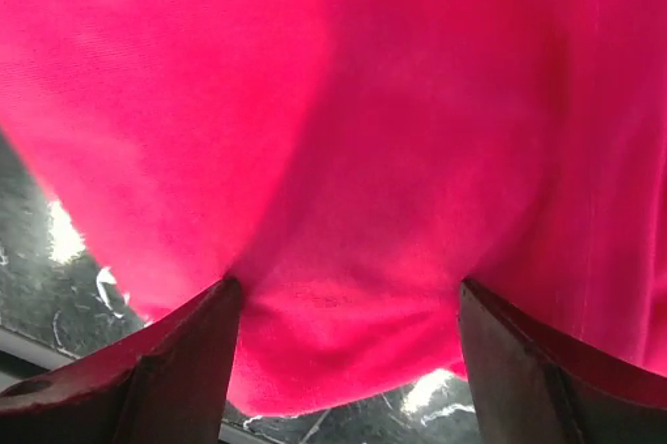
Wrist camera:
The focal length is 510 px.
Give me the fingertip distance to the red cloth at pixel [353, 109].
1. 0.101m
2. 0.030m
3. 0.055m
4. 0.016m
3. 0.055m

